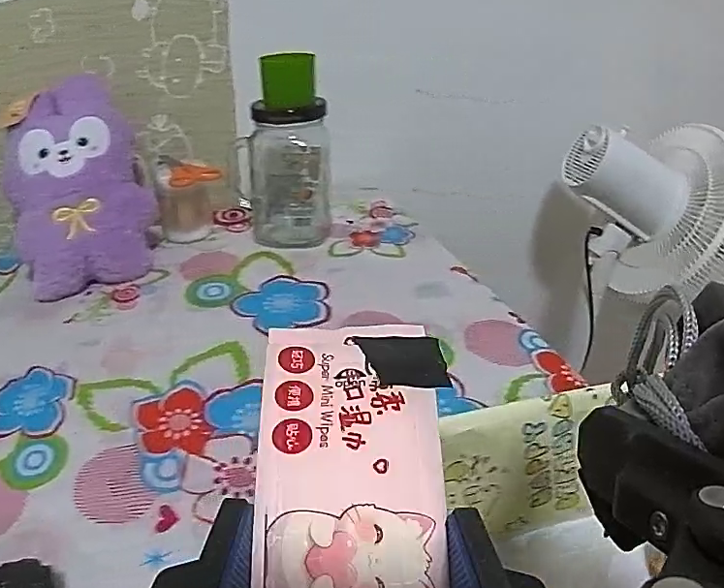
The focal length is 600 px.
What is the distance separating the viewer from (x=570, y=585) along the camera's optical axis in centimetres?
25.6

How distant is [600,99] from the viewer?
32.38 inches

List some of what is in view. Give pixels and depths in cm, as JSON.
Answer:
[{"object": "wipes pack", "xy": [351, 463], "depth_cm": 12.1}]

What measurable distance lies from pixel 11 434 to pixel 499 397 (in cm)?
34.2

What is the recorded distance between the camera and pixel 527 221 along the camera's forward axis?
2.893ft

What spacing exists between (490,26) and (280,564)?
2.443ft

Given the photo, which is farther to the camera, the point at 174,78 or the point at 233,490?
the point at 174,78

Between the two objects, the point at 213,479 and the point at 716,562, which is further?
the point at 213,479

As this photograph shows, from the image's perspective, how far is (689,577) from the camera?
0.064 meters

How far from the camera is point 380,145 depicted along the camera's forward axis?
2.409 ft

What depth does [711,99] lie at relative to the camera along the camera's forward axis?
900 millimetres

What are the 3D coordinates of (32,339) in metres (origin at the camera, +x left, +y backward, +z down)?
(0.281, -0.454, 0.033)

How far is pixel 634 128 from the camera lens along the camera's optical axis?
87.1cm

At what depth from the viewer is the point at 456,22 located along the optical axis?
688 millimetres

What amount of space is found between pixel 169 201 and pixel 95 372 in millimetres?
221

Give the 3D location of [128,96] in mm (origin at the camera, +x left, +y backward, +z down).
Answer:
(249, -589, -220)

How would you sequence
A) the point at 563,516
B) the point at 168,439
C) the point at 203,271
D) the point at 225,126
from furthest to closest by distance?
the point at 225,126, the point at 203,271, the point at 168,439, the point at 563,516

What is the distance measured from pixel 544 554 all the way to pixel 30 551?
0.281m
